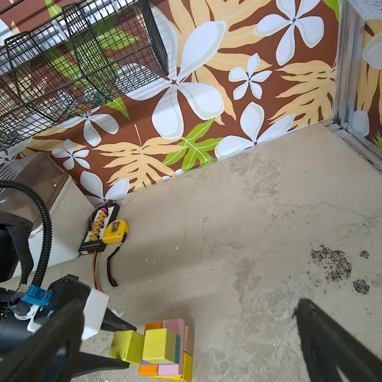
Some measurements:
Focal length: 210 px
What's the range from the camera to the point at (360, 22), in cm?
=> 42.9 cm
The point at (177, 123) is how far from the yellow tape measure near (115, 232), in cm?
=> 30.2 cm
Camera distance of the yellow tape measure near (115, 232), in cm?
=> 52.8 cm
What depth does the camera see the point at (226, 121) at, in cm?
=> 57.1 cm
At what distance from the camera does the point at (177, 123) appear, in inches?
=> 22.2 in
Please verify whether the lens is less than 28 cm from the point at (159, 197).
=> no
